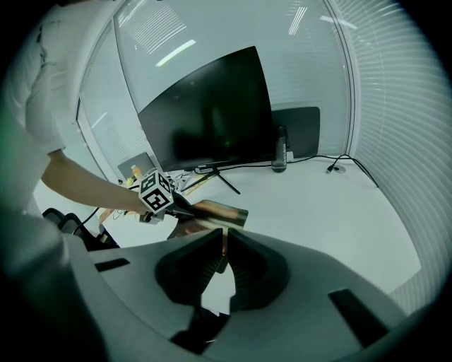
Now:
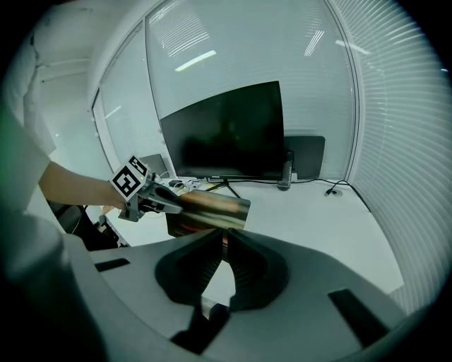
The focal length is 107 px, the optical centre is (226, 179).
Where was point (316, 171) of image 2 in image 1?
[314, 147]
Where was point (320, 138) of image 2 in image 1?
[314, 110]
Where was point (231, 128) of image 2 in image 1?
[211, 109]
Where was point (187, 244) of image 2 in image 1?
on the gripper
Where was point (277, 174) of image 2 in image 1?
[270, 154]
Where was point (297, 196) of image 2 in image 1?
[295, 177]
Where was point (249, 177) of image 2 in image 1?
[240, 162]
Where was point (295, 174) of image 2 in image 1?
[291, 153]
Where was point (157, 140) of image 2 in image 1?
[141, 138]
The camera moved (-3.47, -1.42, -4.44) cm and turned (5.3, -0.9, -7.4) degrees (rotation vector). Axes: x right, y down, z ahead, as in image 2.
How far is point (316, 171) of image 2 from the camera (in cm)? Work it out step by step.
Same point in image 1: (314, 147)
Lens distortion: too large to triangulate
Depth ≈ 47.2 cm
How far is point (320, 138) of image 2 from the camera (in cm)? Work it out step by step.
Same point in image 1: (314, 110)
Lens distortion: too large to triangulate
Depth ≈ 39.2 cm
